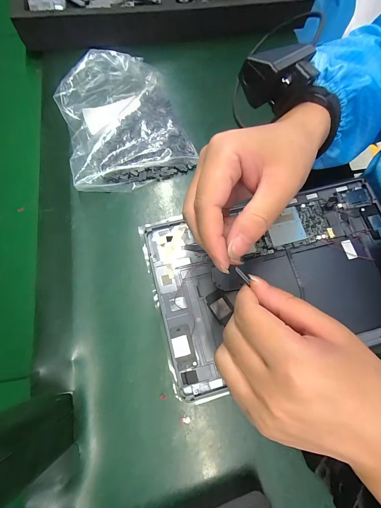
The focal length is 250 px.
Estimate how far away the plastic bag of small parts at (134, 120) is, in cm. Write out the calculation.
Edge pixels: (92, 49), (137, 188)
Physical span ≈ 18.0 cm
Apparent span = √((137 - 92)² + (188 - 49)²) = 146 px
Depth = focal length × physical span / apparent span = 250 × 18.0 / 146 = 30.8 cm
